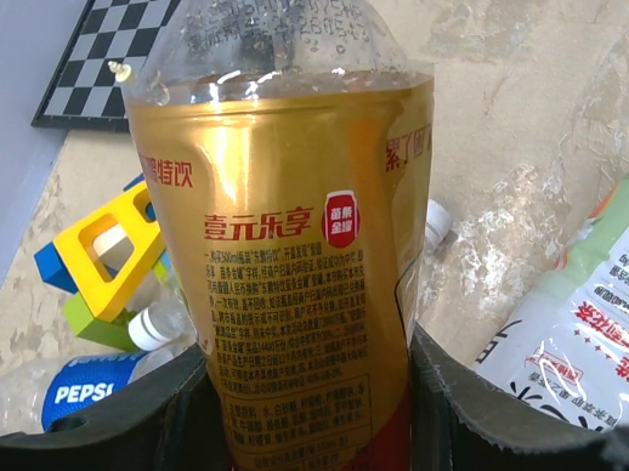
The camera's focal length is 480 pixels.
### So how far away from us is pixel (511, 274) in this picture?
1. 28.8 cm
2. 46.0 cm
1. 28.8 cm

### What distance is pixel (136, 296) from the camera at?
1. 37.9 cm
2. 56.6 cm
1. 37.9 cm

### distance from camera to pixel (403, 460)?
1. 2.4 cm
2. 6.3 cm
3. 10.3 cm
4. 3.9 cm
3. 10.3 cm

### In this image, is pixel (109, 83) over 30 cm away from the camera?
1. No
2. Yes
2. Yes

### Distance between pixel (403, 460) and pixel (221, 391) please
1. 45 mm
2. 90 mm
1. 45 mm

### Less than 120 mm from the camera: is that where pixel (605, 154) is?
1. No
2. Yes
1. No

